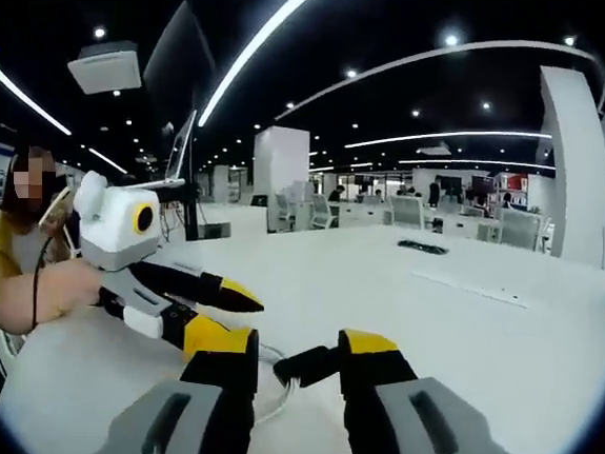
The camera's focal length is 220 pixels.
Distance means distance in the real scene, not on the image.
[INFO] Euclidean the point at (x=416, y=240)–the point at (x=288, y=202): 3.73 m
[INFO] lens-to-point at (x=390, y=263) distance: 0.44 m
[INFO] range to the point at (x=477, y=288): 0.29 m
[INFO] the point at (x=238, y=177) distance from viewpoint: 5.41 m
